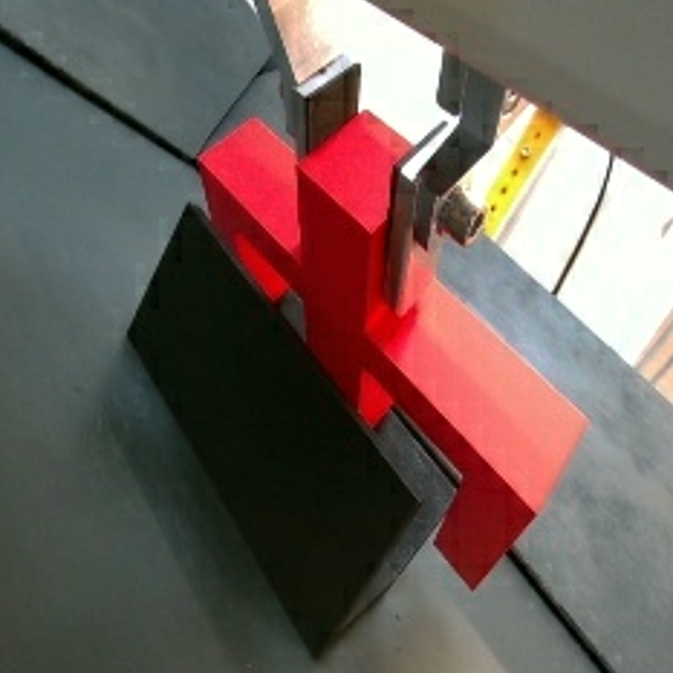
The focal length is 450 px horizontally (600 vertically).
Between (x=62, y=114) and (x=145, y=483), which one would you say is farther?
(x=62, y=114)

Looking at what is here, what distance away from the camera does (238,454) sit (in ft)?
0.497

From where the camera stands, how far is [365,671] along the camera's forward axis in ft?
0.471

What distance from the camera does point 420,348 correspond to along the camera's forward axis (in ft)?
0.469

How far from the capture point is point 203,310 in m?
0.164

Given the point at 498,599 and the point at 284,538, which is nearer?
the point at 284,538

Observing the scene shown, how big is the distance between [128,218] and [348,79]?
0.191 meters

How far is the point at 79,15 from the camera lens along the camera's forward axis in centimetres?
37.8

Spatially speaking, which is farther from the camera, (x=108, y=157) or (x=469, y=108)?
(x=108, y=157)

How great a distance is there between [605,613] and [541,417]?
0.241m

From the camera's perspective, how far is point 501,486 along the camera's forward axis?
0.418 ft

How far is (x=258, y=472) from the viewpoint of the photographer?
0.483 ft

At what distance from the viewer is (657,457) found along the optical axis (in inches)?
14.30

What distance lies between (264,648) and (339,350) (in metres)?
0.073

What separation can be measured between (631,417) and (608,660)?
15.8 cm

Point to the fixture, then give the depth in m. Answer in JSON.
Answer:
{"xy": [264, 440], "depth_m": 0.147}

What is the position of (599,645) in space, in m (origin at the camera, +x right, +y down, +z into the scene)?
(0.172, 0.152, 0.294)

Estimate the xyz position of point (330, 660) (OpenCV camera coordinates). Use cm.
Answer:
(-0.2, 7.4, 13.7)
